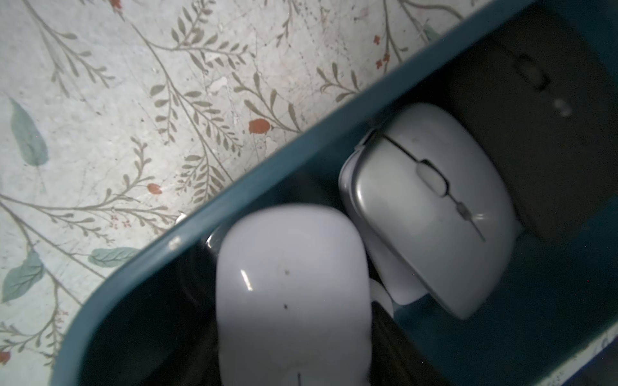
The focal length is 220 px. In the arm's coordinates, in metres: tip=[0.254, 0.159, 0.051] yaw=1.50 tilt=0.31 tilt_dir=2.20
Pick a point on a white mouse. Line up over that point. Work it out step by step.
White mouse: pixel (290, 284)
Going straight down, the gripper lands at: (285, 258)
Gap right in the picture ≈ -0.008 m (measured in the arm's xy plane; from this camera angle, the point appears right of the landing spot)
Gap up in the picture ≈ 0.029 m (measured in the arm's xy plane; from this camera angle, the point appears below the landing spot)
Picture right, in the arm's axes = (cos(yaw), sin(yaw)) = (cos(1.50), sin(1.50)) = (0.071, 0.997)
Picture up, in the arm's axes = (-sin(yaw), cos(yaw)) = (-0.997, 0.071)
Move = gap right × picture right + gap up × picture up = -0.008 × (0.071, 0.997) + 0.029 × (-0.997, 0.071) = (-0.029, -0.006) m
Target = tip + move = (0.254, 0.159) + (-0.029, -0.006) = (0.225, 0.153) m
Length of the move = √((-0.029)² + (-0.006)²) = 0.030 m
Lined up already (within 0.02 m)? 0.030 ≥ 0.02, so no
